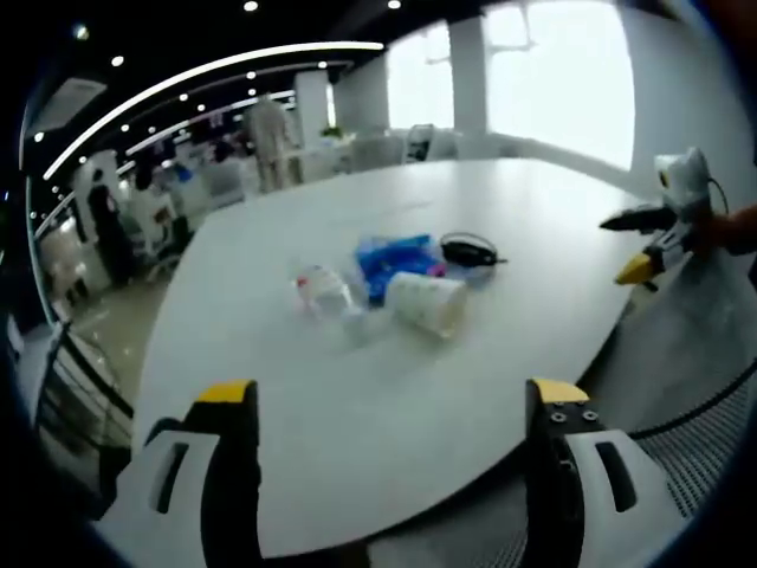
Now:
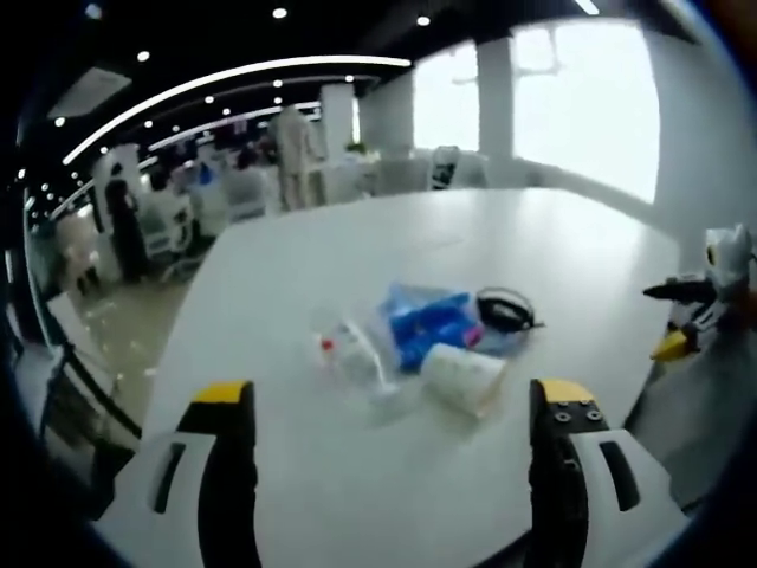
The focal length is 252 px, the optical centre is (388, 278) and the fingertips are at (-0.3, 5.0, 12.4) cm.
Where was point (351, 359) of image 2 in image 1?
[323, 291]
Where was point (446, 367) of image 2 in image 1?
[406, 289]
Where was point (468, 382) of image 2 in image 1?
[427, 300]
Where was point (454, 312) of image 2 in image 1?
[418, 252]
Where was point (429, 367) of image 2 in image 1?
[392, 291]
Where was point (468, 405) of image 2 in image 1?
[430, 323]
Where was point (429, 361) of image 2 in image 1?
[392, 286]
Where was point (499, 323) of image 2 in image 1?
[462, 260]
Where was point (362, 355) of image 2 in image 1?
[333, 286]
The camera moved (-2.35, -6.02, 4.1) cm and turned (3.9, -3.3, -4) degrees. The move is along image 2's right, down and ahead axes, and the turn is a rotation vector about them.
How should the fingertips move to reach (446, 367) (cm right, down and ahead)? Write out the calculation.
In image 1: (406, 289)
Lens distortion: too large to triangulate
Depth ≈ 24.7 cm
Right of the camera ≈ 6.0 cm
Down from the camera ≈ 9.3 cm
Offset = (right, down, depth) − fingertips = (6.0, 9.3, 24.7) − (-0.3, 5.0, 12.4) = (6.3, 4.3, 12.3) cm
Would the fingertips close on that exact spot? no
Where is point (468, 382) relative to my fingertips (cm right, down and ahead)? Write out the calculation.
In image 1: (427, 300)
Lens distortion: too large to triangulate
Depth ≈ 22.6 cm
Right of the camera ≈ 8.0 cm
Down from the camera ≈ 10.4 cm
Offset = (right, down, depth) − fingertips = (8.0, 10.4, 22.6) − (-0.3, 5.0, 12.4) = (8.3, 5.4, 10.2) cm
Would the fingertips close on that exact spot? no
